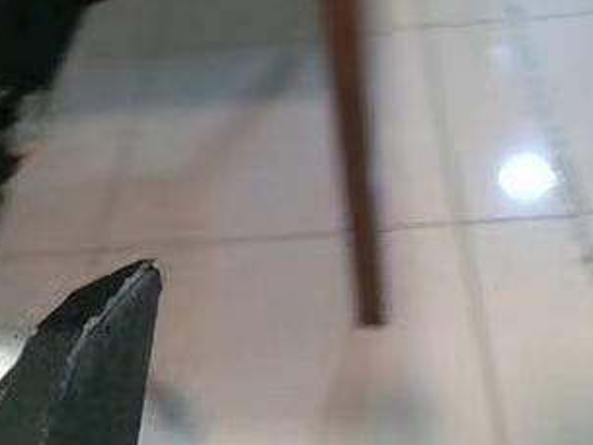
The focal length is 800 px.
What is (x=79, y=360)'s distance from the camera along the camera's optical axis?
0.088m

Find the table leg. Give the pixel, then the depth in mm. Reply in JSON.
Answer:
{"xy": [346, 67], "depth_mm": 755}

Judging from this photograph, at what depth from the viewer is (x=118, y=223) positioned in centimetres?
121.1

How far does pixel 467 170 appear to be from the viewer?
120.6cm

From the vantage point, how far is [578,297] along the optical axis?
3.363 ft

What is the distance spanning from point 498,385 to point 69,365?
92.2 cm

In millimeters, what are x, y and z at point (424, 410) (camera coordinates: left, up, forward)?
(-148, -217, 943)

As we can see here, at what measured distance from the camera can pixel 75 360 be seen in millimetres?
87

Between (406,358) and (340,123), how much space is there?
339mm

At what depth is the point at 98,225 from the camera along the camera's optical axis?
1212mm

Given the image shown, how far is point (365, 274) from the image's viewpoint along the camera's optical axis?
3.110 feet

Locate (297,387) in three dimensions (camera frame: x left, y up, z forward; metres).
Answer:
(-0.002, -0.197, 0.984)

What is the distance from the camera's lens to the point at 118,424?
0.315 feet
